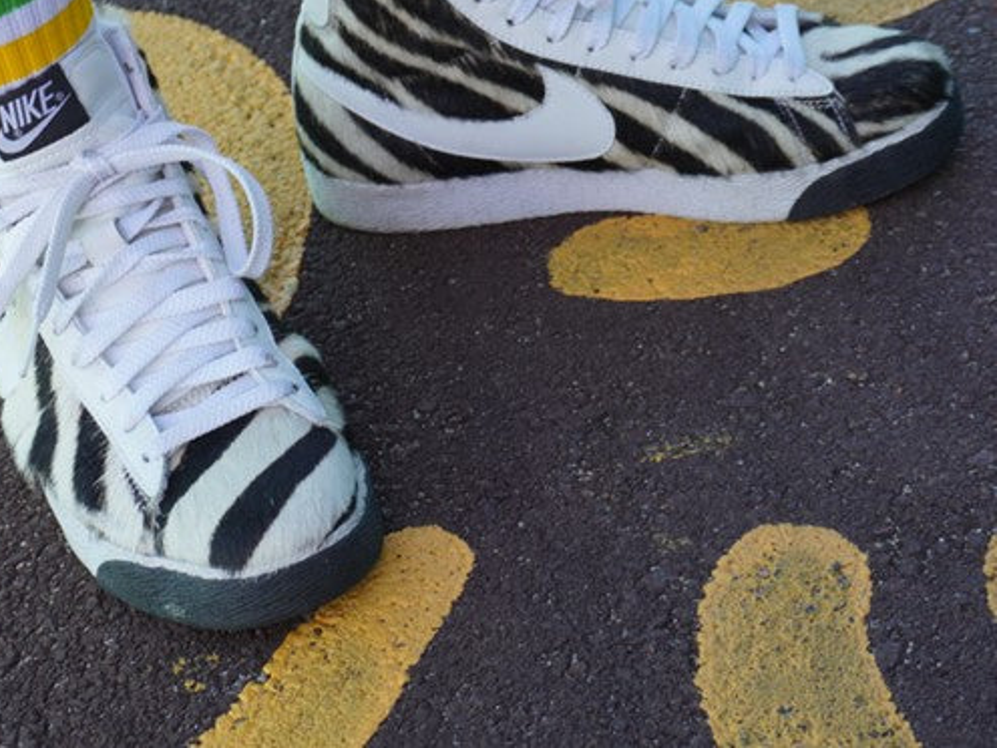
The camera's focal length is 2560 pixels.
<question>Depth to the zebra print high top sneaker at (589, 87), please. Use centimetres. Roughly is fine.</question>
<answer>107</answer>
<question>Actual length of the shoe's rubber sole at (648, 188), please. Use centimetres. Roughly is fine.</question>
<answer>27</answer>
